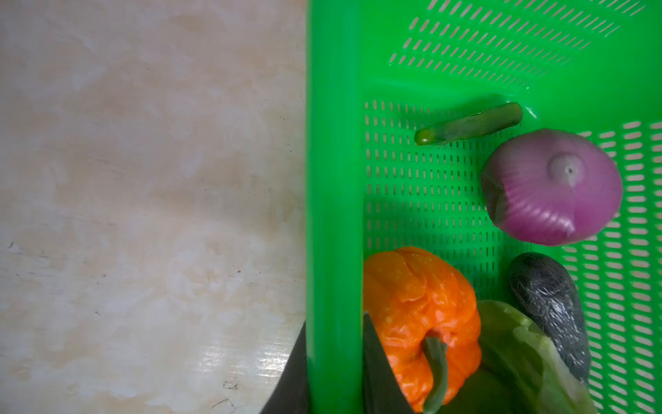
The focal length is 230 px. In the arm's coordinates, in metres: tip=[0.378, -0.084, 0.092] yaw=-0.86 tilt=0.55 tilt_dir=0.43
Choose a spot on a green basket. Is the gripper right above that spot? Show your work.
Green basket: pixel (410, 63)
Where the gripper would land: (332, 330)
Gap right in the image: about 0.063 m
Gap up in the image: about 0.139 m
Image right, in the arm's axes = (cos(yaw), sin(yaw)) = (cos(-0.86), sin(-0.86)) = (0.652, -0.758)
Image up, in the arm's axes = (-sin(yaw), cos(yaw)) = (0.758, 0.652)
Move = gap right * image right + gap up * image up = 0.063 * (0.652, -0.758) + 0.139 * (0.758, 0.652) = (0.146, 0.043) m
New position = tip + move = (0.378, -0.084) + (0.146, 0.043) = (0.524, -0.041) m
Length of the move = sqrt(0.146^2 + 0.043^2) = 0.152 m
Lined up (within 0.02 m)? 0.152 >= 0.02, so no
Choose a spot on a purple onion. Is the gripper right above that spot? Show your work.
Purple onion: pixel (550, 178)
Where the gripper would land: (332, 330)
Gap right in the image: about 0.137 m
Gap up in the image: about 0.063 m
Image right, in the arm's axes = (cos(yaw), sin(yaw)) = (cos(-0.86), sin(-0.86)) = (0.652, -0.758)
Image up, in the arm's axes = (-sin(yaw), cos(yaw)) = (0.758, 0.652)
Move = gap right * image right + gap up * image up = 0.137 * (0.652, -0.758) + 0.063 * (0.758, 0.652) = (0.137, -0.063) m
New position = tip + move = (0.378, -0.084) + (0.137, -0.063) = (0.515, -0.147) m
Length of the move = sqrt(0.137^2 + (-0.063)^2) = 0.151 m
Lined up (within 0.02 m)? 0.151 >= 0.02, so no
